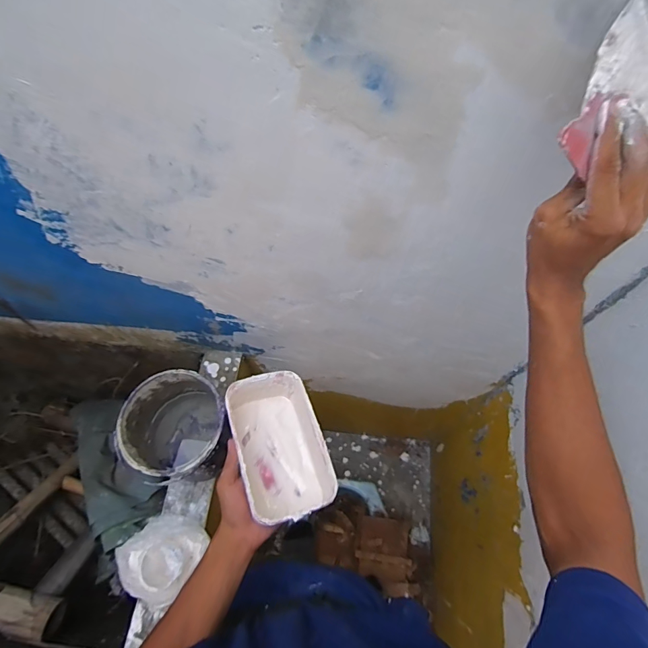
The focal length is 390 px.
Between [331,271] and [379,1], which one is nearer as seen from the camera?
[379,1]

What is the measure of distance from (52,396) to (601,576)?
1.78 m

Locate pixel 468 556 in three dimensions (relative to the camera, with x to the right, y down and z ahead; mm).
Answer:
(393, 631, 1064)

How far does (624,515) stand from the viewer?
0.33m

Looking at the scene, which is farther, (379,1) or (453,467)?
(453,467)

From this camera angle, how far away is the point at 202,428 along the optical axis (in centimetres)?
85.1

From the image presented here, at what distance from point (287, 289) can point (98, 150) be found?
326 millimetres

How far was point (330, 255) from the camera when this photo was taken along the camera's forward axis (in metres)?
0.56

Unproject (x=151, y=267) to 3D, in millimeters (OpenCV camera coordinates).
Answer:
(-290, -95, 657)

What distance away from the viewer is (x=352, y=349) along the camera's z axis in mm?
865

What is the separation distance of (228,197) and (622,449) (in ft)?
2.04

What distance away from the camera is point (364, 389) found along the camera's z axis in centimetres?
110.0

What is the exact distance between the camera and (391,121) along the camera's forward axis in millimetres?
371

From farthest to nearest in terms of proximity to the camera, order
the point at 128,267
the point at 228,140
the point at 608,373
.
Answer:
the point at 128,267, the point at 608,373, the point at 228,140

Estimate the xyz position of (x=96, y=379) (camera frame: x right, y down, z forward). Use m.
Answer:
(-0.743, 0.182, 1.278)

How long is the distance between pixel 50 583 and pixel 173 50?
1.12 meters

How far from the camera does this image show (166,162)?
454 mm

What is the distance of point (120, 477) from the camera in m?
1.09

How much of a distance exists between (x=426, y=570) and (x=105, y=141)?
156.1 centimetres

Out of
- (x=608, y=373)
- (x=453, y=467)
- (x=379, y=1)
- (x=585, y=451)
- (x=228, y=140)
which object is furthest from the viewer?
(x=453, y=467)

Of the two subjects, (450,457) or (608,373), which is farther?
(450,457)

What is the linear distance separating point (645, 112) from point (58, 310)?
1061 mm

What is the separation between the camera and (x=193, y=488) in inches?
32.13
